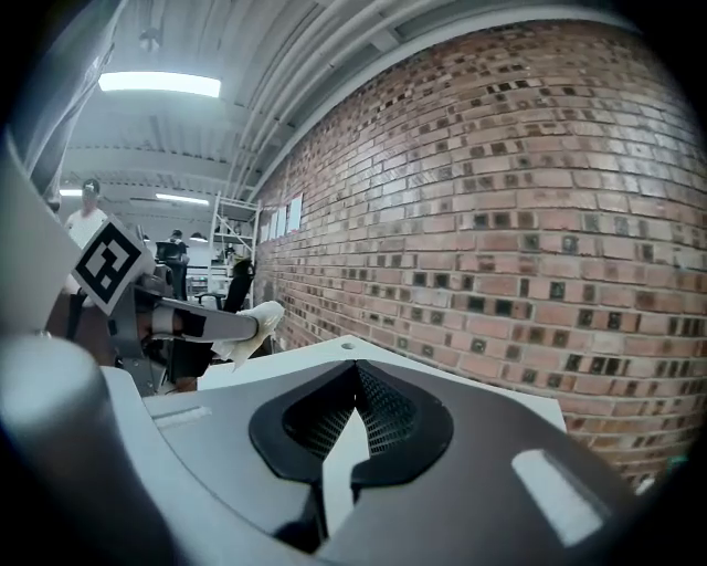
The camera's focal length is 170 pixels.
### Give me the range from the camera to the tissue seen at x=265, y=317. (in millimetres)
175 millimetres

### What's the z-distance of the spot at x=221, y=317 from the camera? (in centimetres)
13.0 centimetres

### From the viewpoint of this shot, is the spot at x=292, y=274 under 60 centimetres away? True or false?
false

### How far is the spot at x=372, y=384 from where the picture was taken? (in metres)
0.083 metres

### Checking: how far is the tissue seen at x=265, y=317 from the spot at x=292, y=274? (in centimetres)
112.4 centimetres

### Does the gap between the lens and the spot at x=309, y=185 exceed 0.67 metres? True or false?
true

